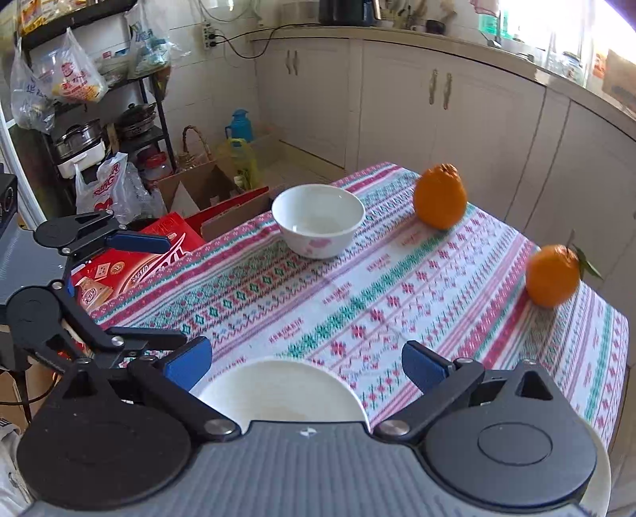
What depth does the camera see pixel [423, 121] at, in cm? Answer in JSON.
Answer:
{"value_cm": 96.6}
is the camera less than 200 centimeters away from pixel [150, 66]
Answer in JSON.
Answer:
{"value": true}
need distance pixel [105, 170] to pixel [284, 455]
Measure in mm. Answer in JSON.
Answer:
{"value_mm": 1171}
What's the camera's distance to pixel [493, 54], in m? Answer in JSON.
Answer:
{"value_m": 0.581}
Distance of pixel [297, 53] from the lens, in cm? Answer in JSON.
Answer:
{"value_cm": 121.9}
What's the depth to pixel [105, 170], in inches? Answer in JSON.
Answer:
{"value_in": 33.7}
